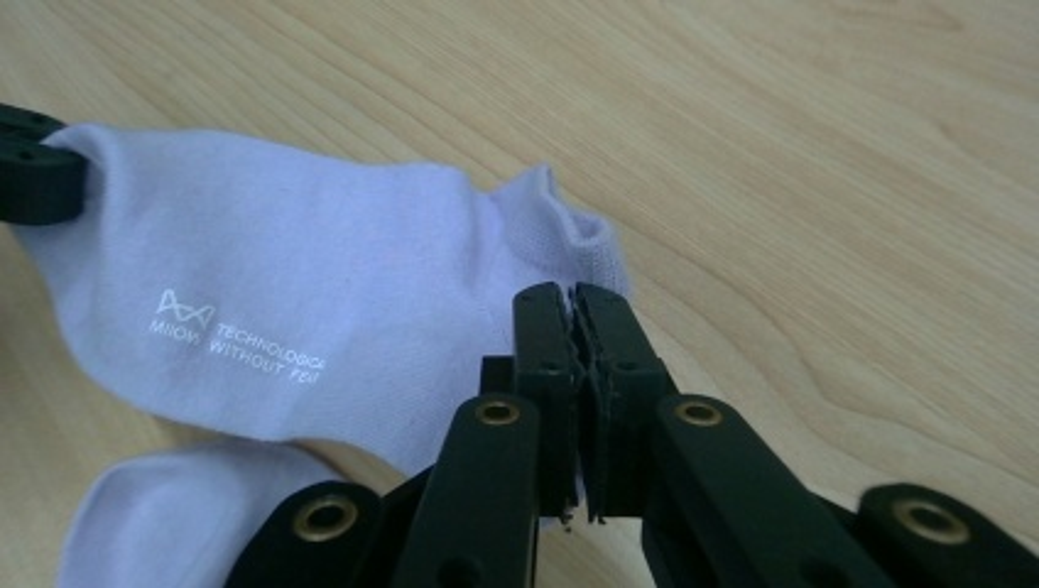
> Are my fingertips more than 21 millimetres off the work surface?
yep
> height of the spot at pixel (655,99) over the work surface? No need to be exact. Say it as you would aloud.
zero millimetres
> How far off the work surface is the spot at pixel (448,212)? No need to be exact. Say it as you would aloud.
twenty-one millimetres
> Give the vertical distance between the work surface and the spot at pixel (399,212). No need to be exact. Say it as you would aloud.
twenty-three millimetres
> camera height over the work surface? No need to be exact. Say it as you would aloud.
one hundred fifty millimetres
